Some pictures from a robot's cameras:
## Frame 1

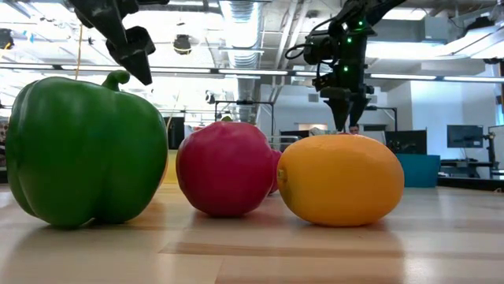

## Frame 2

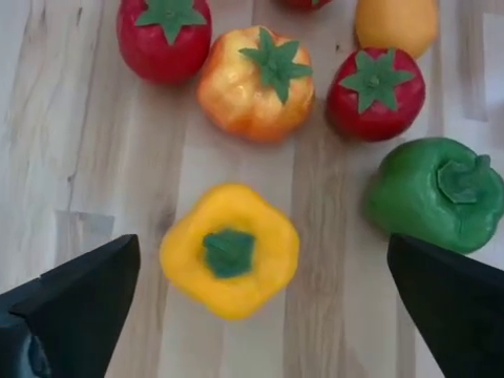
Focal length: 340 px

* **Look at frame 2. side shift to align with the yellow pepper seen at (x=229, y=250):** Left 0.012 m
